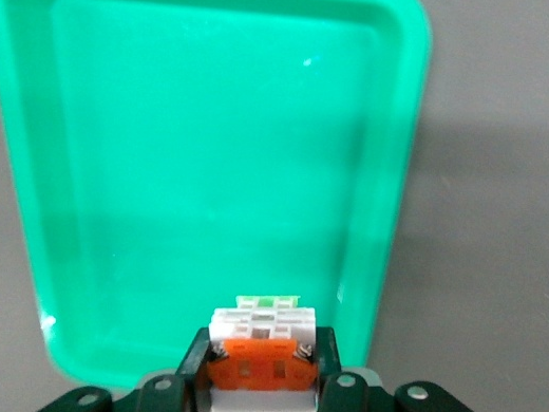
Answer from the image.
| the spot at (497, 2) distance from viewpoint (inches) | 9.5 |
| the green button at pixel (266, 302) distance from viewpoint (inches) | 6.1 |
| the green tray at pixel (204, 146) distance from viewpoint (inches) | 11.7 |
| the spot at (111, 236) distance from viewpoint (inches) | 13.2 |
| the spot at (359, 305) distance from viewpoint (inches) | 11.7 |
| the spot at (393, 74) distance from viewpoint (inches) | 9.5 |
